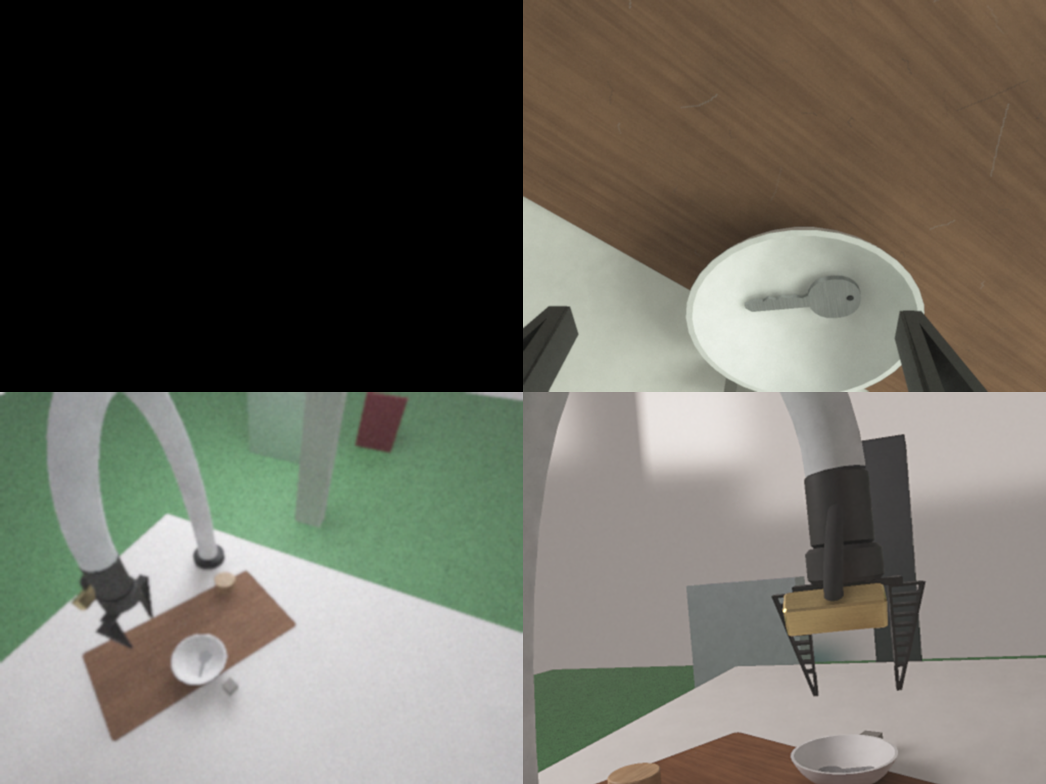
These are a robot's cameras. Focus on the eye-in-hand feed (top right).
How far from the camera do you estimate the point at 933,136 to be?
0.195 m

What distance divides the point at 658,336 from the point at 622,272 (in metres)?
0.050

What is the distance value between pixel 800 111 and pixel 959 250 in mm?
109

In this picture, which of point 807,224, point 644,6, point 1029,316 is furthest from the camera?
point 1029,316

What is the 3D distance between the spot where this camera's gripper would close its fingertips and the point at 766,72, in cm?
11.8

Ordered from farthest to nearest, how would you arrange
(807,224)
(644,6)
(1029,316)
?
(1029,316), (807,224), (644,6)

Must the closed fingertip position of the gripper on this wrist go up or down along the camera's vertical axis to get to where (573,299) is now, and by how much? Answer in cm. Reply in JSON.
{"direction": "down", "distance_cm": 3.2}

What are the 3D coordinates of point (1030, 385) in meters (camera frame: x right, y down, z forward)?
(0.152, 0.117, 0.279)

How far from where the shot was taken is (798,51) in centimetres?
17.8

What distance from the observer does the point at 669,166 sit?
0.207 metres

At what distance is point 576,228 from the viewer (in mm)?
230

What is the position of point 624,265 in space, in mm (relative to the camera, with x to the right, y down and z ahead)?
(-85, 37, 242)

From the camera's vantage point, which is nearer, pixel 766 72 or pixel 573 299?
pixel 766 72

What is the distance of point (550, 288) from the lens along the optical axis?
25.2 centimetres

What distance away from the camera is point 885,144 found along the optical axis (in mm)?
198

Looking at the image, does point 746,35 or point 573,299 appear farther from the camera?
point 573,299

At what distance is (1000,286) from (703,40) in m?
0.191

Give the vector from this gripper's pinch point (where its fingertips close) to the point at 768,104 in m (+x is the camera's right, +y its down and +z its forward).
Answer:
(0.003, -0.064, 0.097)

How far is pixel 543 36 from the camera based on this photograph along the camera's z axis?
178 mm

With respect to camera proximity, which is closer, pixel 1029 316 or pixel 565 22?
pixel 565 22

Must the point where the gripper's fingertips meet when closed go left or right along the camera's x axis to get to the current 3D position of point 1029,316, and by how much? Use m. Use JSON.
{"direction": "right", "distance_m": 0.145}

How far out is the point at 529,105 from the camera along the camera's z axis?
193 millimetres

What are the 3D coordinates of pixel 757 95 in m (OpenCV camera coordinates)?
(-0.011, -0.042, 0.188)

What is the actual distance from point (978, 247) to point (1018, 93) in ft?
0.258

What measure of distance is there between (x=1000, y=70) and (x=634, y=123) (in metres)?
0.153

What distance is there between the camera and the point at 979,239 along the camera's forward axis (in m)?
0.223

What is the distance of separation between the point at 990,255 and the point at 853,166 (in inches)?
3.45
